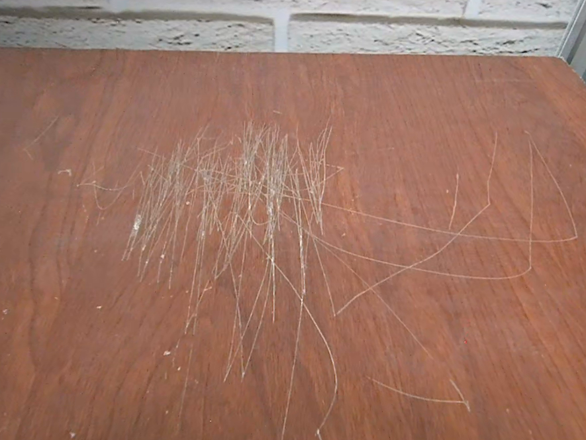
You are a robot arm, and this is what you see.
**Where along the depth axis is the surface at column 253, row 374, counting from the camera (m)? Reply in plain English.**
The distance from the camera to the surface at column 253, row 374 is 0.182 meters.

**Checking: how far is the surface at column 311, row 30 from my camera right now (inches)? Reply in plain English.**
Relative to the camera, the surface at column 311, row 30 sits at a depth of 15.8 inches.

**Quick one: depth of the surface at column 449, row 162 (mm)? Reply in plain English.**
From where the picture was taken, the surface at column 449, row 162 is about 294 millimeters away.

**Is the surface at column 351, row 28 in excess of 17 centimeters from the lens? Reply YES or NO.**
YES.

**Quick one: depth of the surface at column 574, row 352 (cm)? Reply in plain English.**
The z-distance from the camera to the surface at column 574, row 352 is 19.7 centimeters.

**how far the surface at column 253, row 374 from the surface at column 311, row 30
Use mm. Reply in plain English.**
Taking depth into account, the surface at column 253, row 374 and the surface at column 311, row 30 are 304 millimeters apart.

